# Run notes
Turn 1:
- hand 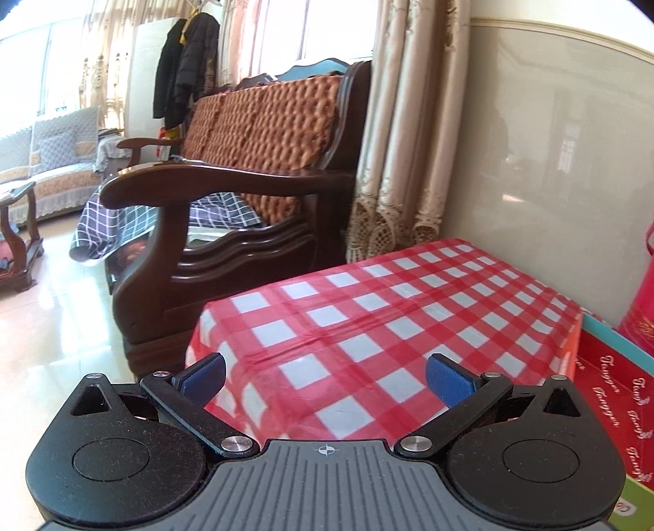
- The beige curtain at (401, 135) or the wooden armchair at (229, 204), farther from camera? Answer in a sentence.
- The wooden armchair is further.
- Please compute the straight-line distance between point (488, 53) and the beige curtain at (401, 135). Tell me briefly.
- ~31.0 cm
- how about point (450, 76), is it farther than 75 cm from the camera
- no
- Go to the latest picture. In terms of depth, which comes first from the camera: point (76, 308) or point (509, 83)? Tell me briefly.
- Point (509, 83), I think.
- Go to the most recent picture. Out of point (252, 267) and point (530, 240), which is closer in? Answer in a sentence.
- Point (530, 240) is closer to the camera.
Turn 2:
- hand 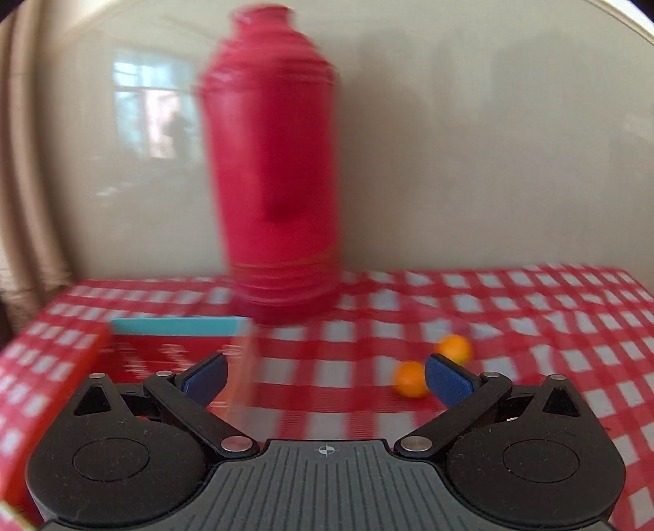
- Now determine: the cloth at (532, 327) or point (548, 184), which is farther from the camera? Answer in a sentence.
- Point (548, 184) is deeper.
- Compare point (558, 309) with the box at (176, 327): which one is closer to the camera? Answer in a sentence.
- The box at (176, 327) is closer.
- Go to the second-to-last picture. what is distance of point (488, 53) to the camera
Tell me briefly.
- Close to 46.2 cm.
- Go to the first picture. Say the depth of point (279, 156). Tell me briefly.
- Roughly 84.0 cm from the viewpoint.
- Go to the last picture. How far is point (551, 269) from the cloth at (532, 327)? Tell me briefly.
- Around 19.7 cm, point to point.
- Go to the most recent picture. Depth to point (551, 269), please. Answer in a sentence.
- The camera is 41.1 cm from point (551, 269).
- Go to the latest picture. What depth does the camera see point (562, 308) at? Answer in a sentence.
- Point (562, 308) sits about 31.7 cm away.
